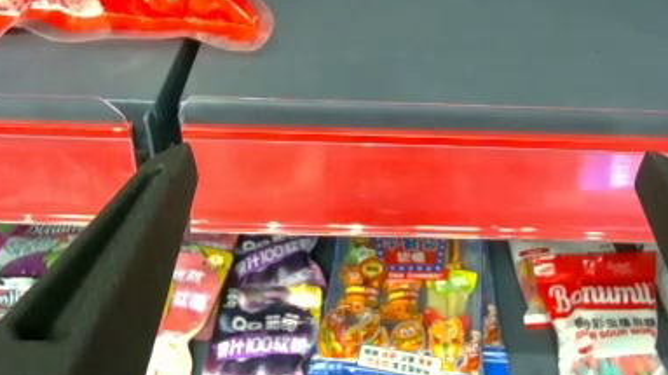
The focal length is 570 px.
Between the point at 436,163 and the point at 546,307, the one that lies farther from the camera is the point at 546,307.
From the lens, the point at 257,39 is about 22.6 cm away.
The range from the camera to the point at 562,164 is 19.4 cm.
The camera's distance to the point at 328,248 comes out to 59.6 cm.
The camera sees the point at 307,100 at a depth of 20.4 cm.
